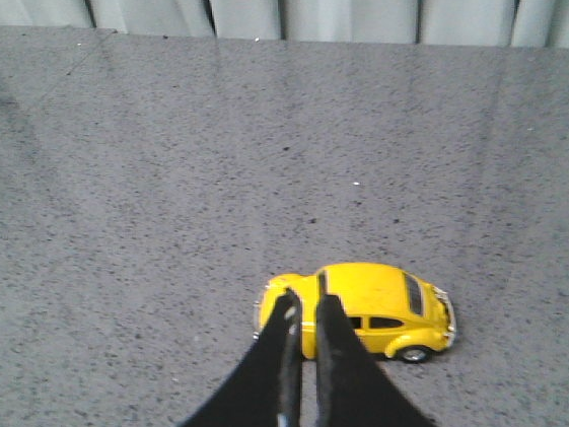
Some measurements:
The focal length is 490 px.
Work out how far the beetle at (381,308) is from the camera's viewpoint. Approximately 0.260 m.
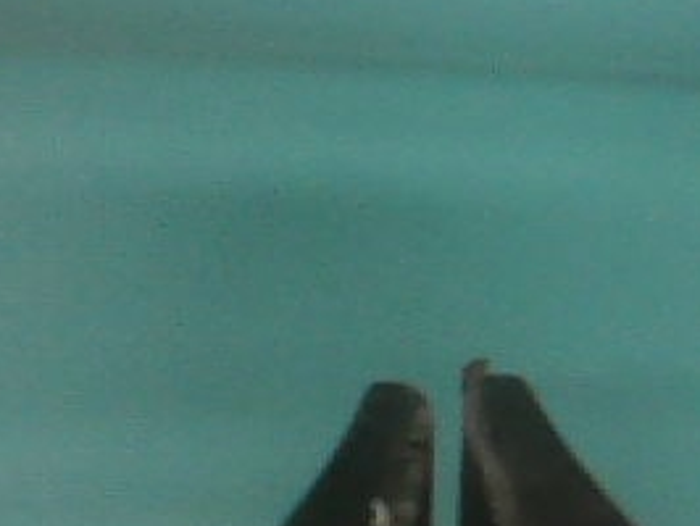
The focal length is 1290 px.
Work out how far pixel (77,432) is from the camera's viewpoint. Approximately 0.160 m.
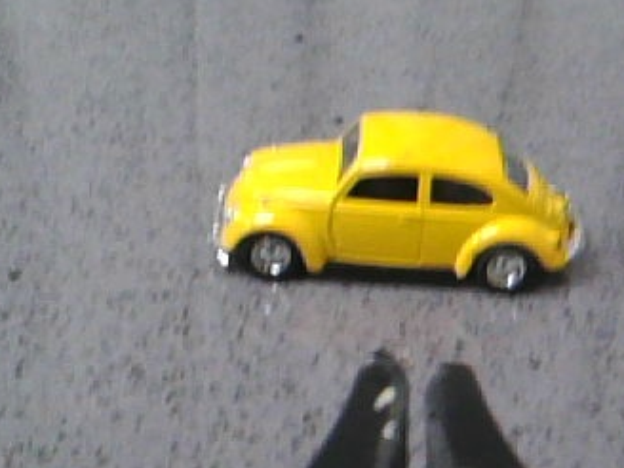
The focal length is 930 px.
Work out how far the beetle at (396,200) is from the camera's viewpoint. Approximately 0.266 m.
